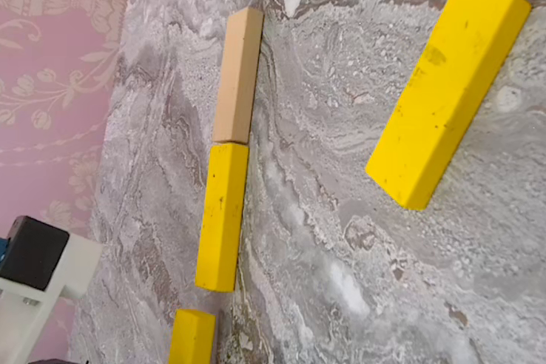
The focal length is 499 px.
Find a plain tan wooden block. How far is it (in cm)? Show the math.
Pixel: (240, 76)
Edge pixels: (229, 143), (247, 8)
Size in pixels = √((247 − 229)² + (143 − 8)²) = 136 px
True size ≈ 9.0 cm
Depth = focal length × true size ÷ size in pixels = 499 × 9.0 ÷ 136 = 33.0 cm
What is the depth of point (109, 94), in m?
0.689
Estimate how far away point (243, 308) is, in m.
0.314
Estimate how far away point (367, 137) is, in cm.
25.5
